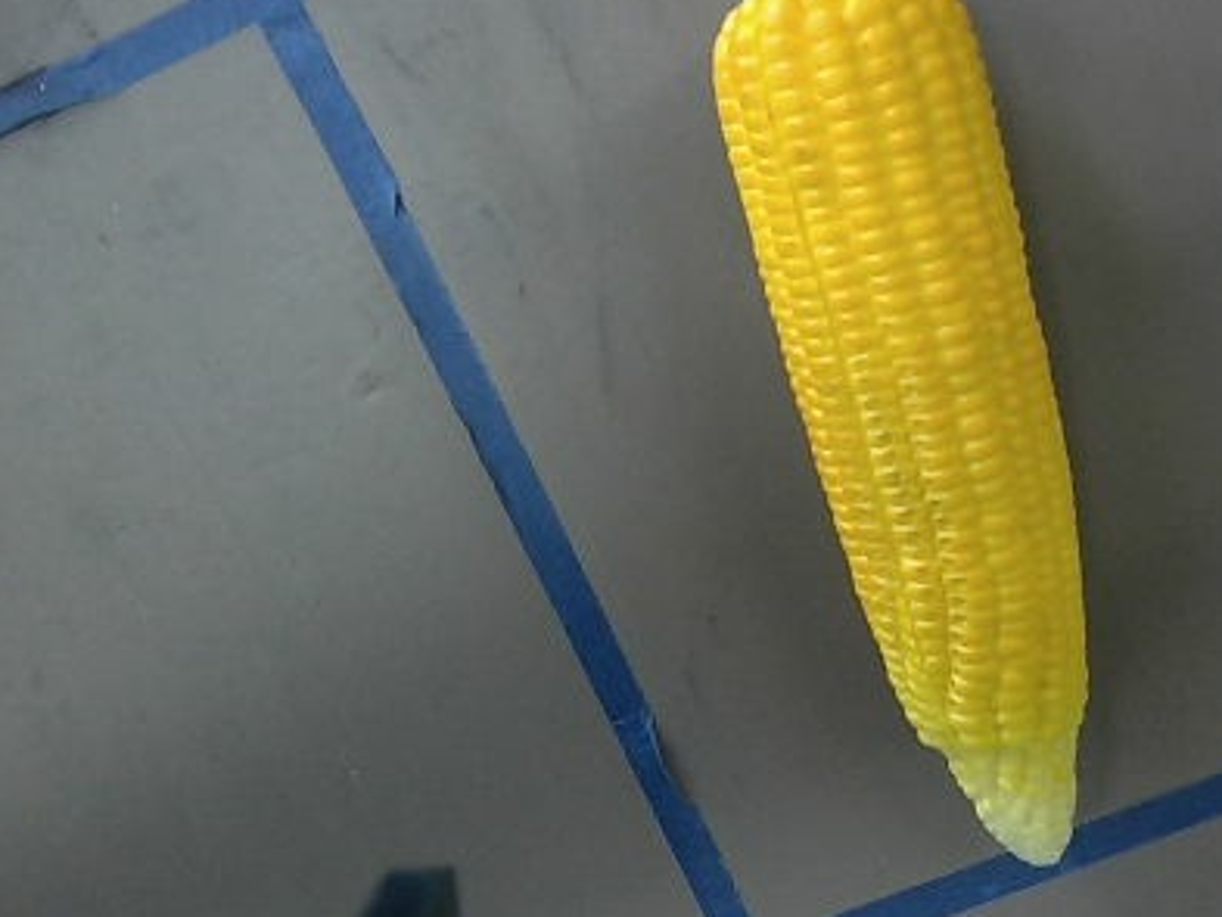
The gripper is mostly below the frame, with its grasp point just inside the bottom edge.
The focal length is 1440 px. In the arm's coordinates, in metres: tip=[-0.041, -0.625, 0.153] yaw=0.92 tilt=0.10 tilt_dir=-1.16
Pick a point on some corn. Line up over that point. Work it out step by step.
Corn: pixel (847, 66)
Where the gripper would land: (870, 567)
Offset right in the picture ≈ -0.004 m
Offset up in the picture ≈ 0.093 m
Picture right, in the arm's axes = (cos(yaw), sin(yaw)) = (cos(0.92), sin(0.92)) = (0.606, 0.796)
Picture up, in the arm's axes = (-sin(yaw), cos(yaw)) = (-0.796, 0.606)
Move = offset right × picture right + offset up × picture up = -0.004 × (0.606, 0.796) + 0.093 × (-0.796, 0.606) = (-0.076, 0.053) m
Target = tip + move = (-0.041, -0.625) + (-0.076, 0.053) = (-0.117, -0.572) m
Distance to move = √((-0.076)² + 0.053²) = 0.093 m
Lined up before moving (within 0.02 m)? 0.093 ≥ 0.02, so no
